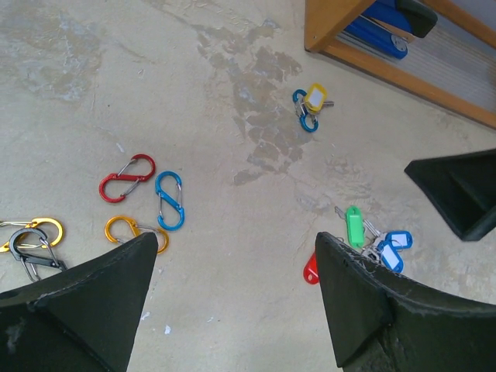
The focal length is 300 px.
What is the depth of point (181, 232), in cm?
26.5
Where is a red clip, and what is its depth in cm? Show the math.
Pixel: (138, 178)
Opposite edges: (102, 198), (151, 158)
Span in the image = sqrt((151 - 102)**2 + (198 - 158)**2) = 63 px
True span ~ 5.1 cm
Distance = focal length * true span / span in the image = 300 * 5.1 / 63 = 24.3 cm
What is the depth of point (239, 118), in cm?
31.0
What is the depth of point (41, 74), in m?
0.24
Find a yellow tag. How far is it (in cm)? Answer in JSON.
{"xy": [315, 96], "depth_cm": 34.9}
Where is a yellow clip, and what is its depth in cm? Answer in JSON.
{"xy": [133, 226], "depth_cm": 24.6}
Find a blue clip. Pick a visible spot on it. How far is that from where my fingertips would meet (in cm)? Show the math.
Where the fingertips would meet: pixel (235, 239), depth ~ 14.8 cm
Blue clip: pixel (174, 203), depth ~ 26.1 cm
Ahead = object depth - fingertip depth = 26.1 - 14.8 = 11.3 cm
Right of the fingertips ~ -5.9 cm
Down from the fingertips ~ -1.2 cm
Distance = sqrt(ahead**2 + right**2 + down**2) = sqrt(11.3**2 + (-5.9)**2 + (-1.2)**2) = 12.8 cm
